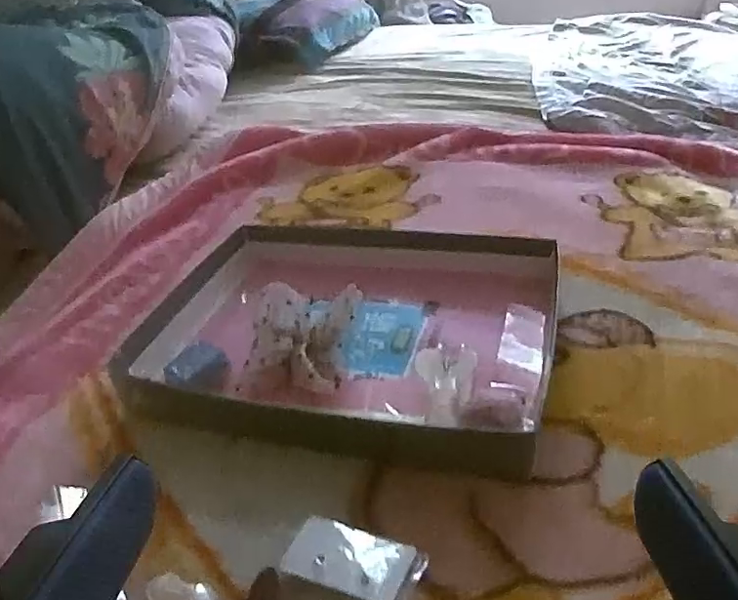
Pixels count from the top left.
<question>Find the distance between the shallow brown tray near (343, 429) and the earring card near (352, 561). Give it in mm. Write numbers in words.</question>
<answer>eighty-five millimetres</answer>
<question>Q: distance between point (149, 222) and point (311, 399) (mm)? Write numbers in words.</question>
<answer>three hundred eighty millimetres</answer>
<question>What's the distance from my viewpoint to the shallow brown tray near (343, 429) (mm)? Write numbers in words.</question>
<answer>three hundred fifty-one millimetres</answer>
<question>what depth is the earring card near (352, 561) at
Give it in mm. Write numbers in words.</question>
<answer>two hundred eighty-eight millimetres</answer>
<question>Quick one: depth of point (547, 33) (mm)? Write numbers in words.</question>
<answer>one thousand four hundred sixty-eight millimetres</answer>
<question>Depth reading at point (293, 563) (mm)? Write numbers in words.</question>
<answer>two hundred ninety millimetres</answer>
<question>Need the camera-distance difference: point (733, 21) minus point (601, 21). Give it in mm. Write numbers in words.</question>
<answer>five hundred three millimetres</answer>
